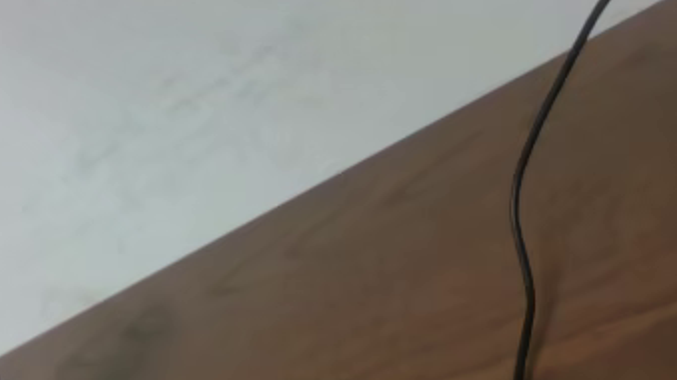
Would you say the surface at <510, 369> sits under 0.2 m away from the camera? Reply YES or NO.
NO
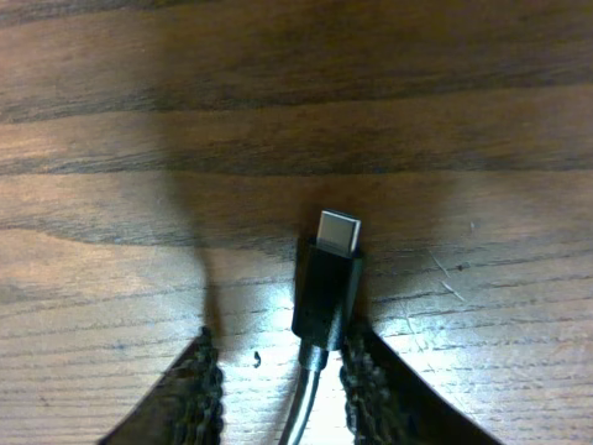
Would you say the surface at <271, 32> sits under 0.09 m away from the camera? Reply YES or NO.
YES
